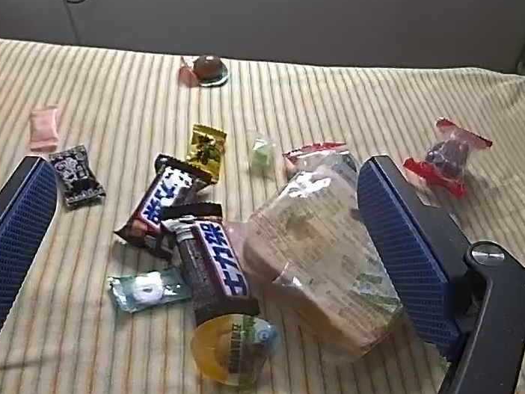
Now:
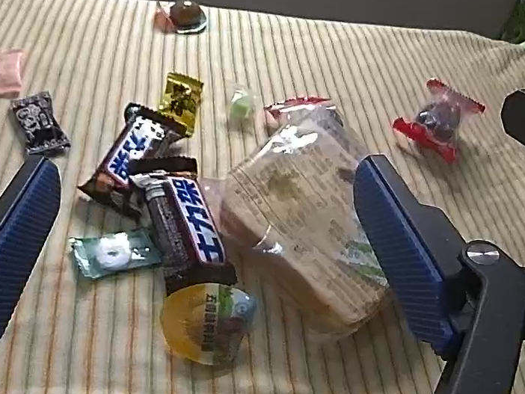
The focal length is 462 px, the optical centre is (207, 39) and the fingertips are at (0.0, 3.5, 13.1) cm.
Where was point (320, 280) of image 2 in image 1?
[333, 309]
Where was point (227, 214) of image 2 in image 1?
[250, 253]
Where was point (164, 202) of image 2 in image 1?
[192, 243]
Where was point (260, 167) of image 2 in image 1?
[279, 210]
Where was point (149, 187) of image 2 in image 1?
[179, 230]
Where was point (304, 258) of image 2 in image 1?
[318, 290]
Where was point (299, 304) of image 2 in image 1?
[315, 331]
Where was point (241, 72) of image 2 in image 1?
[261, 122]
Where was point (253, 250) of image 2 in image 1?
[273, 284]
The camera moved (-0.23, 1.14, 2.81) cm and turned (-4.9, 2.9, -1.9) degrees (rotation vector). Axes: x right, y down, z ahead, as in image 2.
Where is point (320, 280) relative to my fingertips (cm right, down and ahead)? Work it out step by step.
Same point in image 1: (333, 309)
Lens distortion: too large to triangulate
Depth by eye ≈ 19.2 cm
Right of the camera ≈ 5.3 cm
Down from the camera ≈ 11.4 cm
Offset = (right, down, depth) − fingertips = (5.3, 11.4, 19.2) − (0.0, 3.5, 13.1) = (5.3, 7.9, 6.1) cm
Between the fingers? no
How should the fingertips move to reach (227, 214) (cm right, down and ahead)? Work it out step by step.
Same point in image 1: (250, 253)
Lens distortion: too large to triangulate
Depth by eye ≈ 22.3 cm
Right of the camera ≈ 1.0 cm
Down from the camera ≈ 8.9 cm
Offset = (right, down, depth) − fingertips = (1.0, 8.9, 22.3) − (0.0, 3.5, 13.1) = (1.0, 5.4, 9.2) cm
Between the fingers? no
